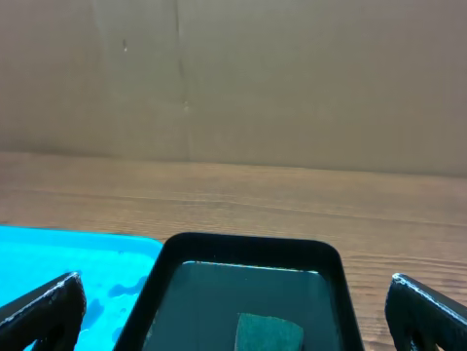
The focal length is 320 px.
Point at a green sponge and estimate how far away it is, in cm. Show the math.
Pixel: (266, 332)
Edge pixels: (236, 331), (303, 331)
Size in pixels = 303 - 236 = 67 px
Real size ≈ 5.4 cm
Distance from the camera = focal length * real size / size in pixels = 320 * 5.4 / 67 = 25.8 cm
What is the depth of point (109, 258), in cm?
38.0
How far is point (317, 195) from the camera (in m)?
0.53
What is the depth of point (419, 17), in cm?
48.6
